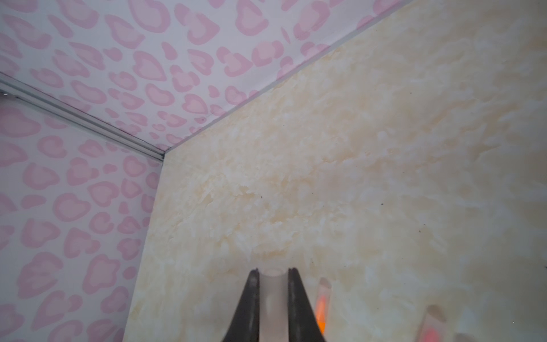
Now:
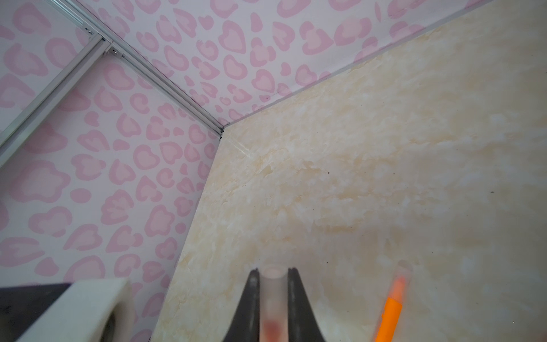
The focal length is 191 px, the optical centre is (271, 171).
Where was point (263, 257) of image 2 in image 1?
[211, 294]
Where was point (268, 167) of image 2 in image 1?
[209, 195]
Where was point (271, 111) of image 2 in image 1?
[208, 134]
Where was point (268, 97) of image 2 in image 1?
[204, 118]
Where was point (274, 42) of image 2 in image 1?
[194, 67]
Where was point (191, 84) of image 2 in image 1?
[116, 115]
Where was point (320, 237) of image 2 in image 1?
[258, 265]
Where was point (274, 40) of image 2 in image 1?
[193, 65]
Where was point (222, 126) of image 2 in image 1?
[163, 152]
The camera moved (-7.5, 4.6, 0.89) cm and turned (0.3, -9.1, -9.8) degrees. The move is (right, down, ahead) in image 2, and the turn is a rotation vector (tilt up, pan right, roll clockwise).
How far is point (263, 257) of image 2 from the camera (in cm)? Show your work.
In image 1: (211, 294)
Lens distortion: small, but non-square pixels can throw off triangulation
Estimated depth ≈ 36.2 cm
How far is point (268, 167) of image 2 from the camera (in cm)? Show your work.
In image 1: (209, 195)
Lens distortion: small
With the camera's turn undone = (209, 195) rotated by (-0.3, 9.1, 9.8) degrees = (238, 187)
Parallax in x = 238 - 268 = -30 px
Pixels from centre = 238 - 271 = -33 px
Depth = (focal length * move right - pixels from centre * move ahead) / parallax = (191 * (-7.5) - (-33) * 0.89) / (-30) = (-1432.5 - (-29.37)) / (-30) = -1403.13 / (-30) = 46.8 cm
